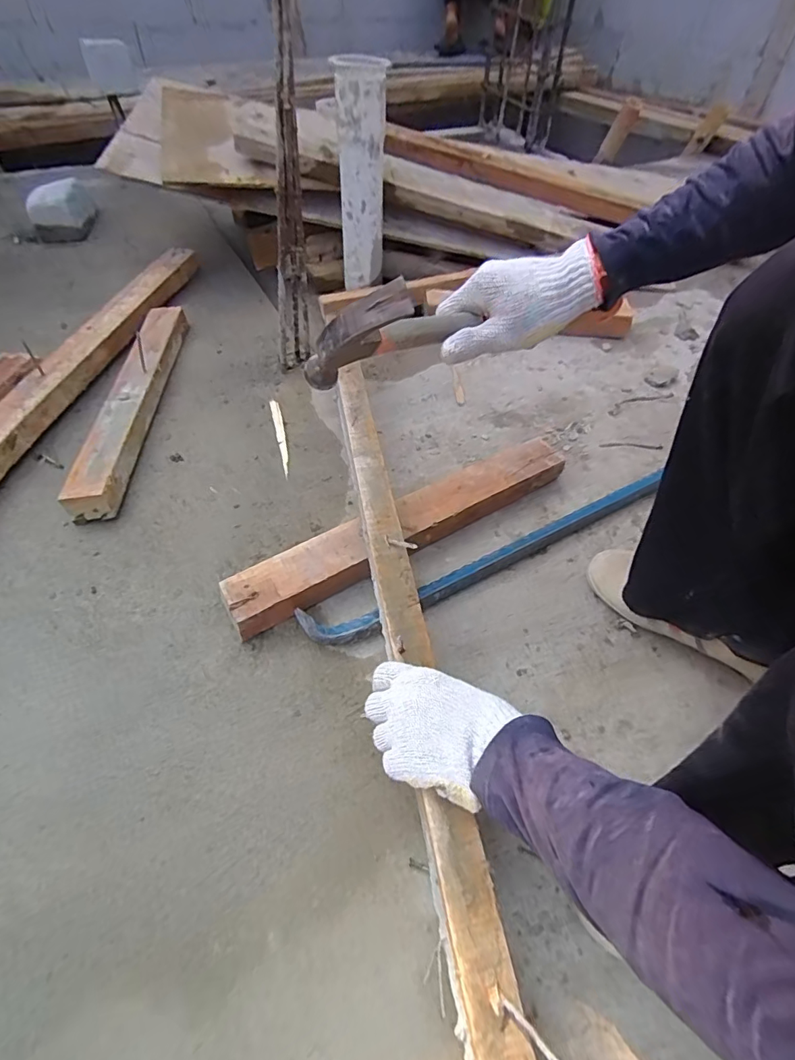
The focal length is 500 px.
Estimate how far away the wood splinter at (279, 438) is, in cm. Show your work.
Opposite edges: (272, 399), (288, 476)
True size ≈ 11.9 cm
Size in the image = √((288 − 272)² + (476 − 399)²) = 79 px
Depth = focal length × true size ÷ size in the image = 500 × 11.9 ÷ 79 = 75.3 cm
